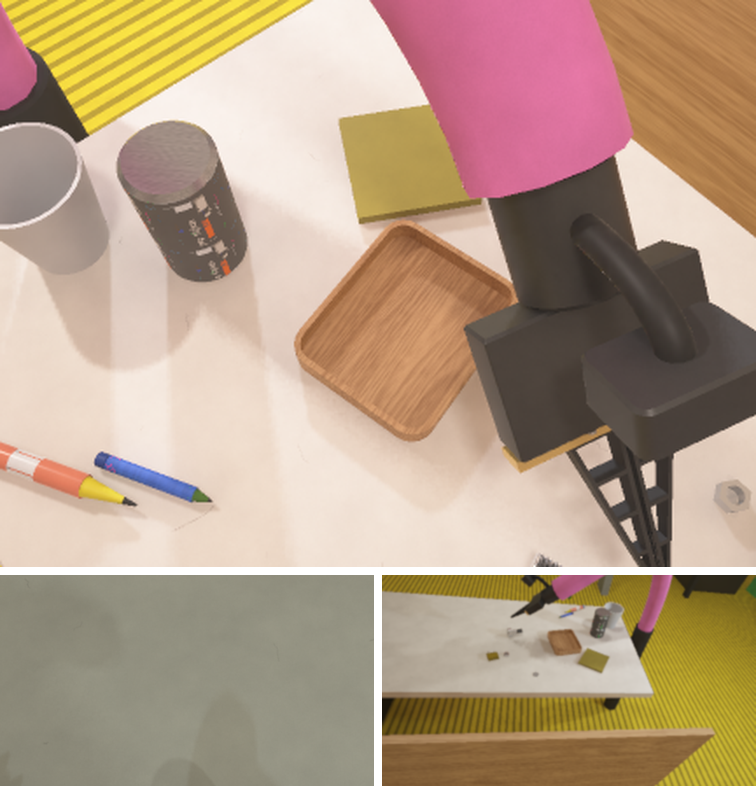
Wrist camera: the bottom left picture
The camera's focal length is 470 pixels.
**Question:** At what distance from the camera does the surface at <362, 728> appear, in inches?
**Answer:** 11

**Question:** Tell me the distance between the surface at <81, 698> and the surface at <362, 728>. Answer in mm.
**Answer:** 181

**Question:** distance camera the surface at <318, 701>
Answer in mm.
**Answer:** 297

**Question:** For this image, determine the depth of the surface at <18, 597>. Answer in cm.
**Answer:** 37

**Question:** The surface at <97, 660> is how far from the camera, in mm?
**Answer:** 331

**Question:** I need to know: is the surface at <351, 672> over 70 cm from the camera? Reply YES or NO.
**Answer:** NO.

